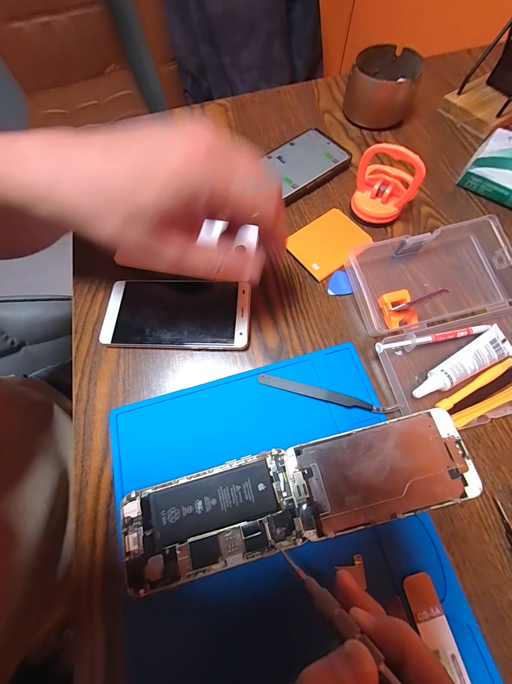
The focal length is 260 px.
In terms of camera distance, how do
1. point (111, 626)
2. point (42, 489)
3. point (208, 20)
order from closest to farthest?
point (111, 626) → point (42, 489) → point (208, 20)

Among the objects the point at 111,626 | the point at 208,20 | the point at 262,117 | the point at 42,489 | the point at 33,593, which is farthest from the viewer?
the point at 208,20

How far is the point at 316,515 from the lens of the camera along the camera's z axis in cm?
18.9

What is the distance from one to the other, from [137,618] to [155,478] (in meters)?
0.092

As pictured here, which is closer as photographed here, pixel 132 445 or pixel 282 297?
pixel 132 445

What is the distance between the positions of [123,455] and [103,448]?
0.020 m

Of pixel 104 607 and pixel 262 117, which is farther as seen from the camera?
pixel 262 117

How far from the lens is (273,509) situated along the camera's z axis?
0.196m

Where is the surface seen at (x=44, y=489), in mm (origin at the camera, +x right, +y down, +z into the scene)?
(-235, 163, 286)

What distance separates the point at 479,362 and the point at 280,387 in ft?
0.556

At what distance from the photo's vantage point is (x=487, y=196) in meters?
0.294

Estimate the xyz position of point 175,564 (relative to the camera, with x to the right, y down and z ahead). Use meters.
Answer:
(-0.058, 0.161, 0.186)

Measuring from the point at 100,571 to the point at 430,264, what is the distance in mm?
398

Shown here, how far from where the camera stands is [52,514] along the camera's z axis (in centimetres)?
28.5

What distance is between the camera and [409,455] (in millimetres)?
196

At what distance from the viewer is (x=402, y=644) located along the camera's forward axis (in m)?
0.113

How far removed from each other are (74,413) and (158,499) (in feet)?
0.361

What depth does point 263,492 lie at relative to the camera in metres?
0.199

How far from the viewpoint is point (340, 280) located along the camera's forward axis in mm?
266

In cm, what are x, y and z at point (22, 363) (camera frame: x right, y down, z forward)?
(-44.8, 4.2, 49.4)

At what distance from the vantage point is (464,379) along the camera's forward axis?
0.218 meters

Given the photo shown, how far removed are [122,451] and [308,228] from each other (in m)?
0.289
